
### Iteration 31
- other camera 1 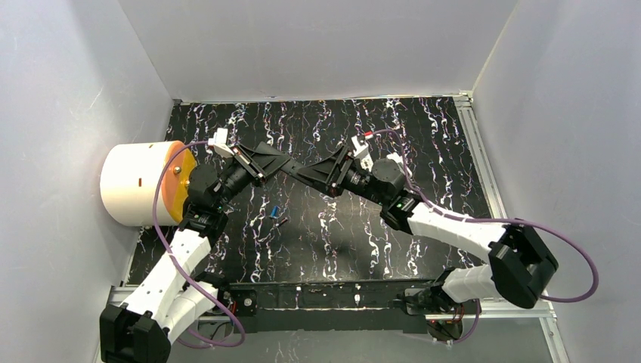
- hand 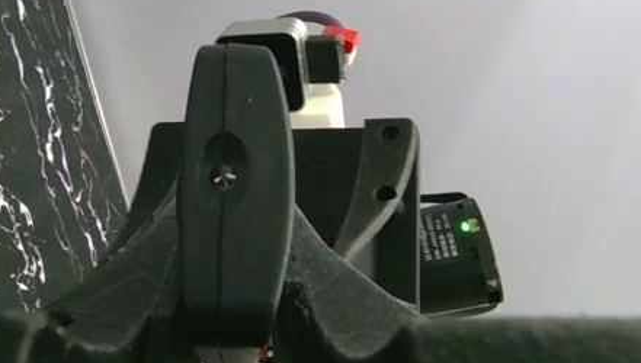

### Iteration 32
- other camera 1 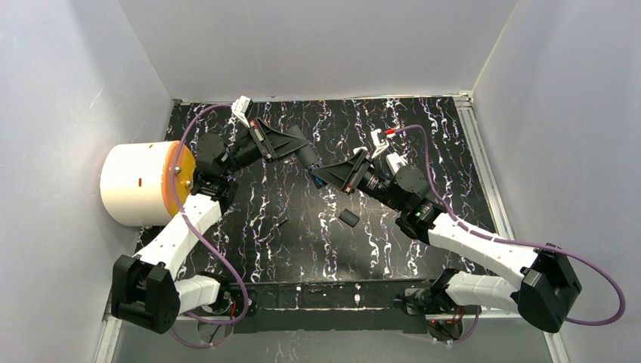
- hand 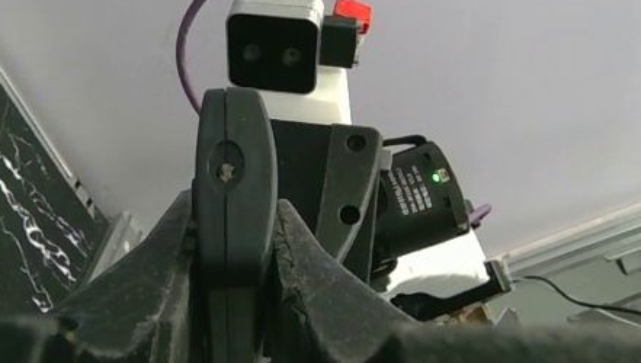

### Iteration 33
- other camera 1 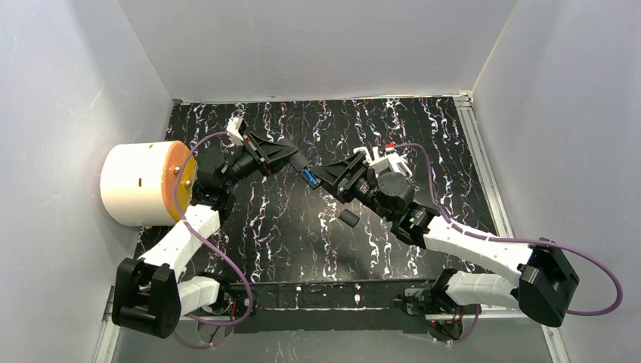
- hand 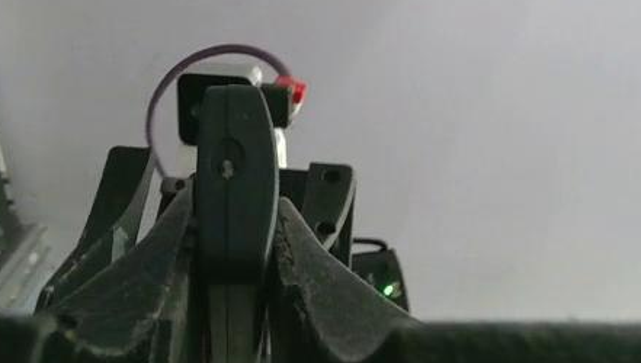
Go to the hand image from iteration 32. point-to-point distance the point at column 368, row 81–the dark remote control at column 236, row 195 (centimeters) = 70.5
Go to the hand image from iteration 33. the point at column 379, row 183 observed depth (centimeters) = 85.7
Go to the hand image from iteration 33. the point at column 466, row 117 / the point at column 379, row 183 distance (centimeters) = 14.0
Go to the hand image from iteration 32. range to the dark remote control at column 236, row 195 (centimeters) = 10.3
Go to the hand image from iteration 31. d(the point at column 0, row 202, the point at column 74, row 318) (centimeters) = 52.4
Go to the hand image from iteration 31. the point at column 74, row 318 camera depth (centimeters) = 7.5
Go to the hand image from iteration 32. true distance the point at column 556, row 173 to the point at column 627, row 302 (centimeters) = 21.4
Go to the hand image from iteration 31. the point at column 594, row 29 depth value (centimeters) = 75.7
